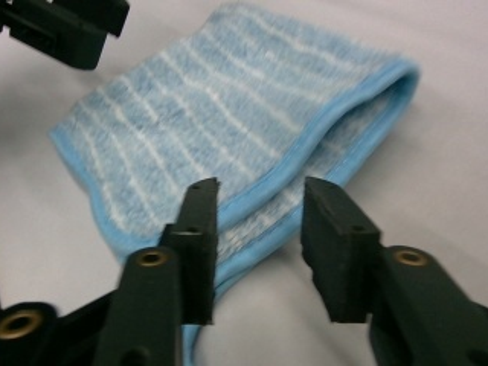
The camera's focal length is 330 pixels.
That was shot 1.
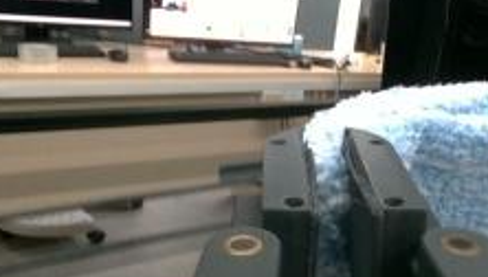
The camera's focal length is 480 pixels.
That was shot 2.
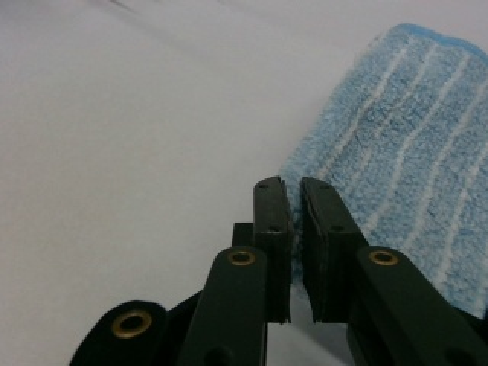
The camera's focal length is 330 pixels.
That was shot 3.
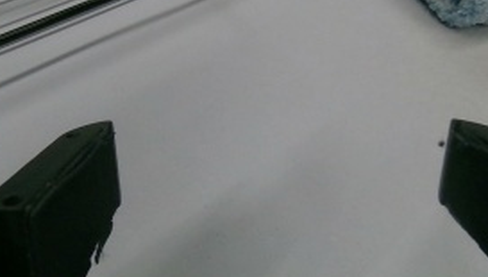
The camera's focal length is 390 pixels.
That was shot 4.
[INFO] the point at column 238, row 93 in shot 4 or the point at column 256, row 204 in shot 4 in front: The point at column 256, row 204 in shot 4
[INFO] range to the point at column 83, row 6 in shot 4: 20.4 cm
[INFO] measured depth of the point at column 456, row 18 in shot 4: 20.5 cm
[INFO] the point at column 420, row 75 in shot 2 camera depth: 150.6 cm
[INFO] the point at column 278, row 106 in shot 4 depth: 17.3 cm
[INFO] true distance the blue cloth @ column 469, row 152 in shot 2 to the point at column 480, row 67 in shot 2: 156.1 cm
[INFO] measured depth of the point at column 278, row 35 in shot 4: 19.9 cm
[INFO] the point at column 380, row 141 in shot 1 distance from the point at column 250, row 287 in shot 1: 8.5 cm
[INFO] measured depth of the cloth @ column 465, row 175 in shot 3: 13.7 cm
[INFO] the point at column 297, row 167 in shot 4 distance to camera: 15.6 cm
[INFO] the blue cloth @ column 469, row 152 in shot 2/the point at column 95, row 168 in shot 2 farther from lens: The point at column 95, row 168 in shot 2
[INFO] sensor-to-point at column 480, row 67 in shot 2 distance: 150.3 cm
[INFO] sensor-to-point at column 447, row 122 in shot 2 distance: 12.9 cm
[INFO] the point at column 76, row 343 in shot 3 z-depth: 14.2 cm
